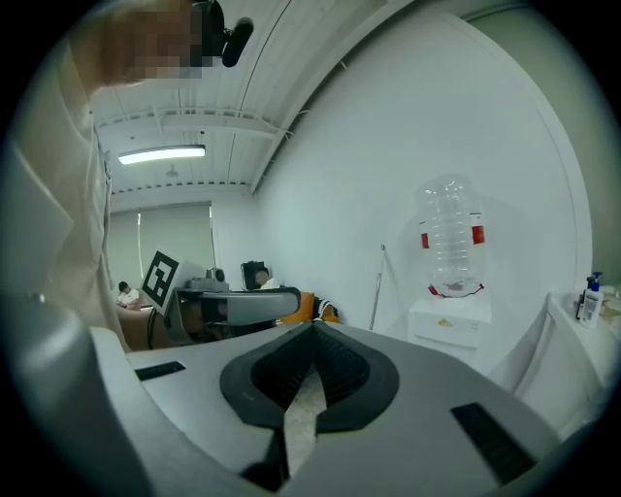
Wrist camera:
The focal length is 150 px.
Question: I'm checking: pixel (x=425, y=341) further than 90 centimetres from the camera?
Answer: No

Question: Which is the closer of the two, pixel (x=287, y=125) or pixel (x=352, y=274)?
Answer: Pixel (x=352, y=274) is nearer.

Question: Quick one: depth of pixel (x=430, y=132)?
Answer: The depth is 52.5 centimetres.

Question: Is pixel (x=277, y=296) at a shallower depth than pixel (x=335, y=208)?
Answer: Yes

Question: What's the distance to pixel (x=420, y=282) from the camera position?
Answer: Around 69.3 centimetres.

